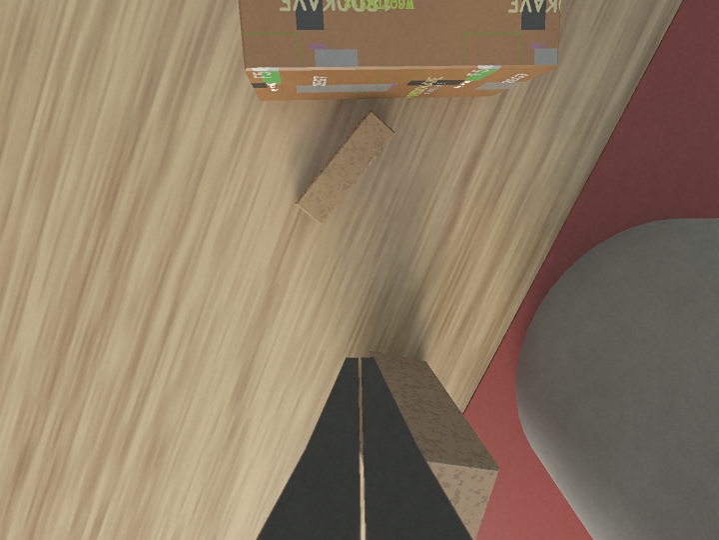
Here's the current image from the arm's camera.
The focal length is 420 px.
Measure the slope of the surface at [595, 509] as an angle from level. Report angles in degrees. 85°
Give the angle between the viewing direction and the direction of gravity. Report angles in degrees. 14°
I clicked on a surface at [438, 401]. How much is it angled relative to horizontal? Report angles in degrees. 90°
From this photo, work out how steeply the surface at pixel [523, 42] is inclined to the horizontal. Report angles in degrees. 0°
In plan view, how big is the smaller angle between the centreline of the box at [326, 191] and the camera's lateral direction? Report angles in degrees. 50°
